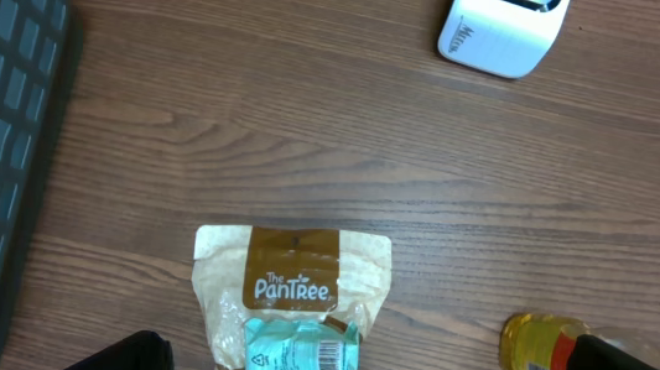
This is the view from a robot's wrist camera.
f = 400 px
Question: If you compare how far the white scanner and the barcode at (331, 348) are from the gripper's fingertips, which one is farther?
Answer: The white scanner.

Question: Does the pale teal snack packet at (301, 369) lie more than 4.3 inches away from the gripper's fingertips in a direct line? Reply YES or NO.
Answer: YES.

